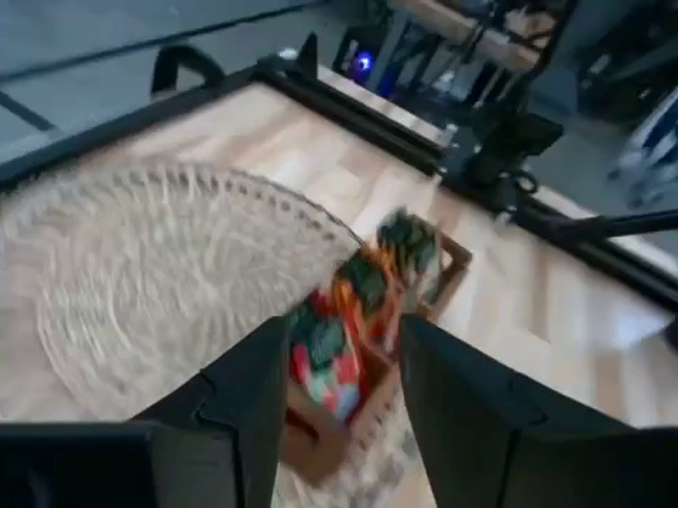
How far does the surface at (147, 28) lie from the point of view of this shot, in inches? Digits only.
103.3

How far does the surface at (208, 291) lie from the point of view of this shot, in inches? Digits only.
14.2

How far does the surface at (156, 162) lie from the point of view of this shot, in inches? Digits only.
17.8

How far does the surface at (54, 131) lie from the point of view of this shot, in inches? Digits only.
16.1

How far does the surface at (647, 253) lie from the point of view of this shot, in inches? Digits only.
28.8

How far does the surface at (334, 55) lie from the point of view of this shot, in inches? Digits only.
131.9

